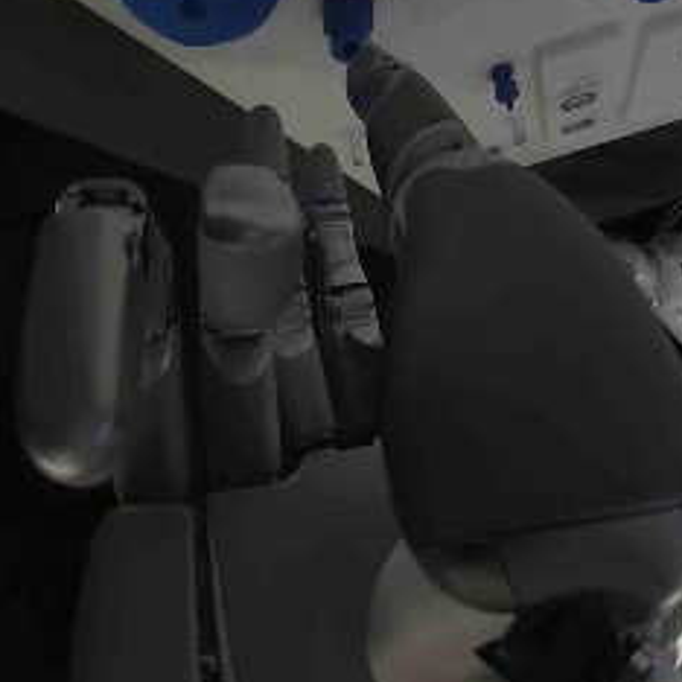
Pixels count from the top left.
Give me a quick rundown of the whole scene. A dark grey robotic hand with jointed fingers fills most of a dimly lit view. Beyond it, at the top, is a white board with several blue parts and some recessed areas, with dark surroundings to the left and some light-coloured hardware at the right edge.
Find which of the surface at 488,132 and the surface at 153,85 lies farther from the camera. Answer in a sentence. The farther one is the surface at 488,132.
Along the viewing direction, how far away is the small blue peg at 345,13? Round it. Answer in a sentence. The camera is 0.13 m from the small blue peg at 345,13.
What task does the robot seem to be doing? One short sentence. It seems to be handling blue parts on a white board, possibly an assembly task.
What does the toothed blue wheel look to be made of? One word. Plastic
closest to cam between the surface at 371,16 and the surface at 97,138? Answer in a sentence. The surface at 371,16 is in front.
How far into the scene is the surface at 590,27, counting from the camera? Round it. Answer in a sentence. The camera is 0.14 m from the surface at 590,27.
